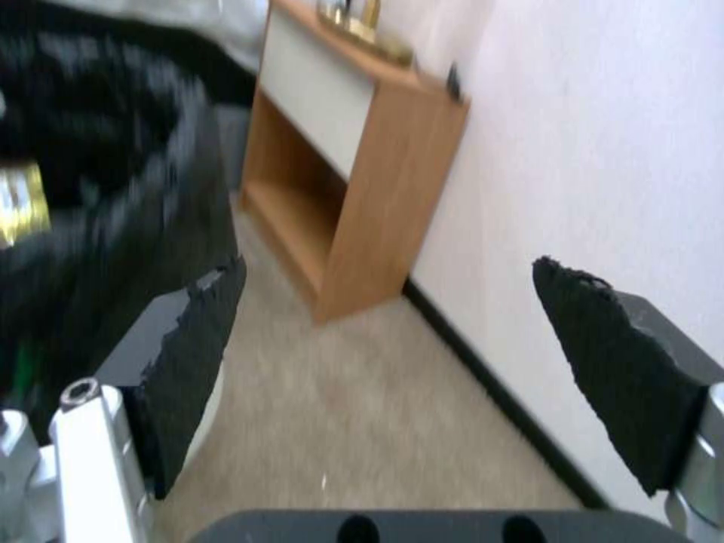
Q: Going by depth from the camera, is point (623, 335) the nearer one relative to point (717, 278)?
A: yes
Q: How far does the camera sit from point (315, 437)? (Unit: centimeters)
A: approximately 65.7 cm
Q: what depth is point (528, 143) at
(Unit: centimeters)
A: approximately 80.6 cm
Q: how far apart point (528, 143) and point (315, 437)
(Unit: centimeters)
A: approximately 64.2 cm
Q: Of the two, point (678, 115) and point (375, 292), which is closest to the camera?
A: point (678, 115)
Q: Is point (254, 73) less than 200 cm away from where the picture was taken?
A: yes
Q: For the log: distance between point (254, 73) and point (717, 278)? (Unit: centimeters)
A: approximately 102.0 cm
